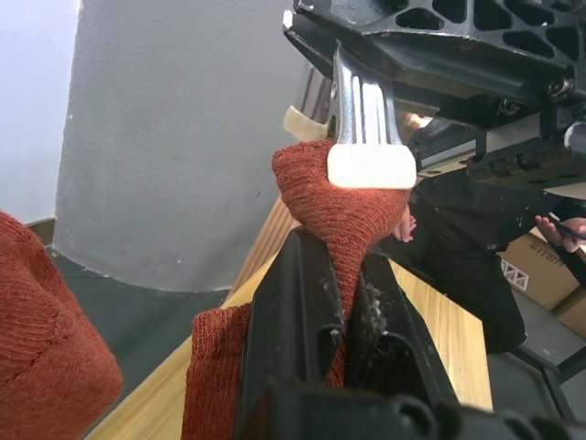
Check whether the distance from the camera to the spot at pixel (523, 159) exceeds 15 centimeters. no
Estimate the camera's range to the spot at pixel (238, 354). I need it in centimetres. 7.2 centimeters
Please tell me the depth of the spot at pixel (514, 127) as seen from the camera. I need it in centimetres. 10.4 centimeters
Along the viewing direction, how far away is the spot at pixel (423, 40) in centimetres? 8.3 centimeters
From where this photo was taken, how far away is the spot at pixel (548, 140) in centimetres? 9.5 centimeters
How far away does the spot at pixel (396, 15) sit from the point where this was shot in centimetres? 8.3 centimeters
